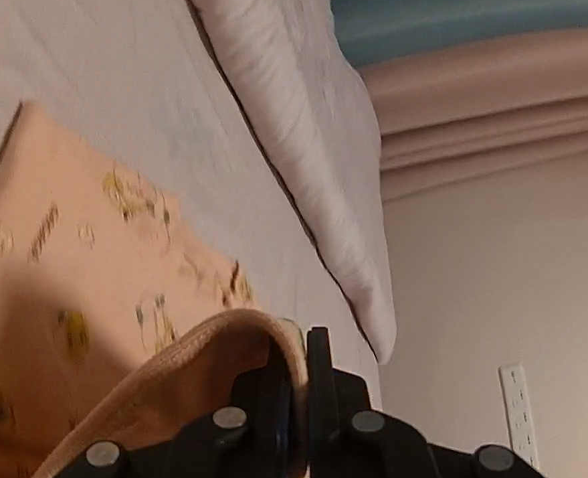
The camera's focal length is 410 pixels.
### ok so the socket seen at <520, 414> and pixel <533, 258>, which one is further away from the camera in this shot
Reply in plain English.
It's pixel <533, 258>.

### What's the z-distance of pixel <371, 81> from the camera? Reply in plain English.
It's 4.2 feet away.

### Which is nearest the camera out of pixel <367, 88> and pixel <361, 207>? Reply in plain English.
Closer: pixel <361, 207>

